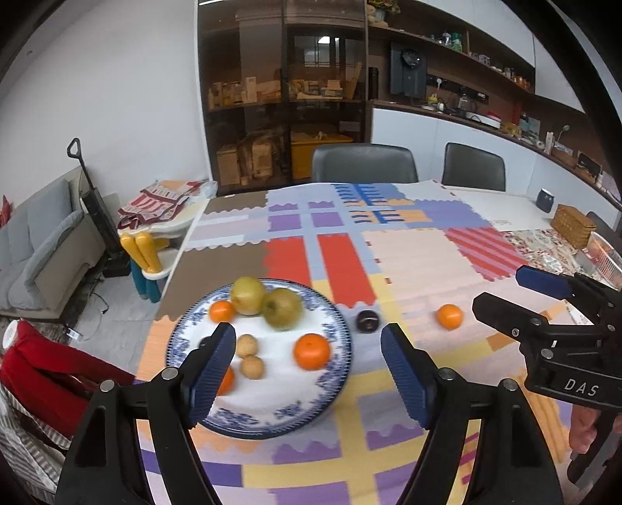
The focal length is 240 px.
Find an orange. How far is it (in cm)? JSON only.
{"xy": [311, 349], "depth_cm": 22.7}
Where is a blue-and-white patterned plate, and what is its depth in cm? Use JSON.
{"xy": [273, 405], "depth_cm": 20.6}
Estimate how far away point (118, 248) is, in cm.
145.0
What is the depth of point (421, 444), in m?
0.167
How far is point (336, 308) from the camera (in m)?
0.295
